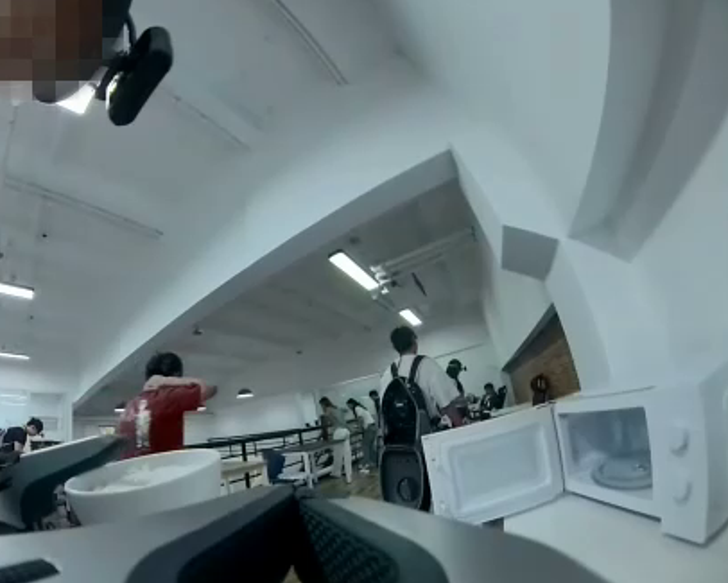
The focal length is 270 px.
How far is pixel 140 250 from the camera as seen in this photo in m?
2.67

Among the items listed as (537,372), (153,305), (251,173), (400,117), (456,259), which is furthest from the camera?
(456,259)

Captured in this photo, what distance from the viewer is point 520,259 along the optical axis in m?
1.12

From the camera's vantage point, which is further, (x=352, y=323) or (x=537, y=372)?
(x=352, y=323)

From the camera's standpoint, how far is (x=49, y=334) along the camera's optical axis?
118.56 inches

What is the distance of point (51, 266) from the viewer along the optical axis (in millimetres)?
2164

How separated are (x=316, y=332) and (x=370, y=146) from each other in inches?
165.09

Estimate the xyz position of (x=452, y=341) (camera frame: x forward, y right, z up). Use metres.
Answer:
(4.961, 1.631, -0.866)

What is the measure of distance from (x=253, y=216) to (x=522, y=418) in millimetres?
1828

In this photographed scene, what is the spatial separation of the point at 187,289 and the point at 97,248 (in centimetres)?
186.5

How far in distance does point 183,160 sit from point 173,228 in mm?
745

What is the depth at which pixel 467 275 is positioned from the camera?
4220 millimetres

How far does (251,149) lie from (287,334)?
3675 mm

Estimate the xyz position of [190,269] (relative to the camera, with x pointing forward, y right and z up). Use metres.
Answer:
(1.995, -1.419, 0.235)

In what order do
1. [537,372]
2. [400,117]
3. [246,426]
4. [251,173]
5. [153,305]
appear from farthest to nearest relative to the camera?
[246,426], [537,372], [153,305], [251,173], [400,117]

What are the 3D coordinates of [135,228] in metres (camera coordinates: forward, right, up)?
(2.317, -2.390, 0.814)

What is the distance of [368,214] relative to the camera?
60.22 inches

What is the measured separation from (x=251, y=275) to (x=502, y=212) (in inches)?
57.14

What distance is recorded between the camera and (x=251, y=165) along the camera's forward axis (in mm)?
1959

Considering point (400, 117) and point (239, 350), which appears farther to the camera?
point (239, 350)

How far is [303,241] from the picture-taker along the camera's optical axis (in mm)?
1584

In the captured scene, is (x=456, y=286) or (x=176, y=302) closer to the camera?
(x=176, y=302)

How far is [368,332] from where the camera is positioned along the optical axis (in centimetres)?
525.2
